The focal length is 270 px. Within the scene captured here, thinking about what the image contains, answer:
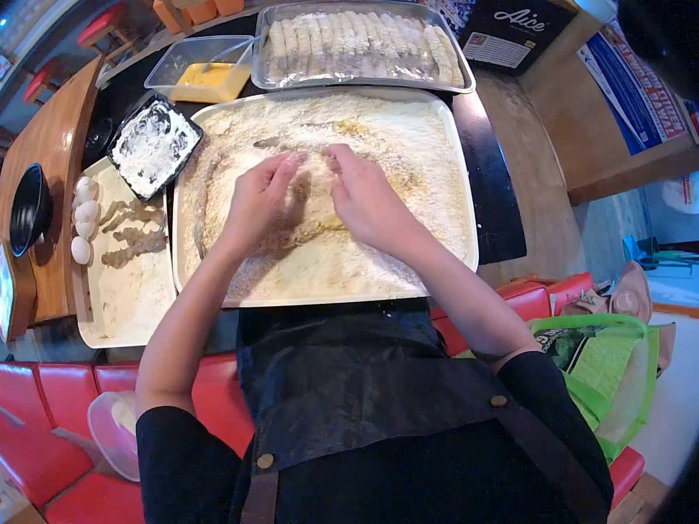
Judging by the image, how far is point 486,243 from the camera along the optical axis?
35.0 cm

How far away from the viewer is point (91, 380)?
489 mm

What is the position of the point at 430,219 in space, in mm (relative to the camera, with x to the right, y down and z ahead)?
(107, -56, 336)

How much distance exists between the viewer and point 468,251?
341 millimetres

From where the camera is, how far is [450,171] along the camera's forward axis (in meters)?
0.35

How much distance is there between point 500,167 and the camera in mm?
364

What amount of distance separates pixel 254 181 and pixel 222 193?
0.10 metres

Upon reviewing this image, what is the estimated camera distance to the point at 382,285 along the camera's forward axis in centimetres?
32.8

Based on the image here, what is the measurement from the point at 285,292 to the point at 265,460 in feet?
0.65

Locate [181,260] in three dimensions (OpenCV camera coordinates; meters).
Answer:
(-0.234, -0.004, 0.324)

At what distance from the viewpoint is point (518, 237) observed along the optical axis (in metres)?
0.36

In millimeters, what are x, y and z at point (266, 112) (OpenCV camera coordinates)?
(-114, -220, 334)

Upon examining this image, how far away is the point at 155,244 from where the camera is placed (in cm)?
31.5

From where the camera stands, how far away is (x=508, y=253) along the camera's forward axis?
35.6 centimetres

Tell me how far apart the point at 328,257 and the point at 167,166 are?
0.28 m
